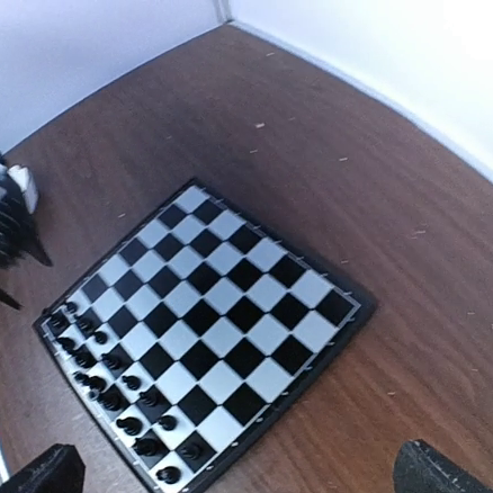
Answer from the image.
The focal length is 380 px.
1. From the tips of the fingers, how far forward along the approach axis is the chessboard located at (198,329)? [cm] Just the number.
26
2. gripper has to go right for the chessboard? Write 1 for yes and 0 for no.
0
3. Compute the left/right, up/down and forward/back components of the move to the rounded black knob located at (168,475), in the hand frame. [cm] Just the number. Positive means right and up and forward.
(-6, -21, +14)
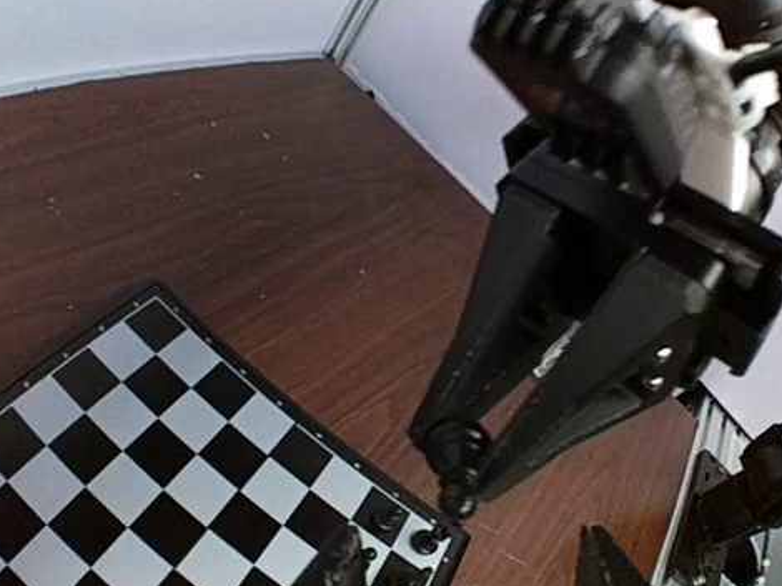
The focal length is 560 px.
4. From the tips of the fingers, how far forward along the approach axis is the chessboard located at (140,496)? [cm] Just the number.
11
5. gripper has to go right for the chessboard? Write 1 for yes and 0 for no.
0
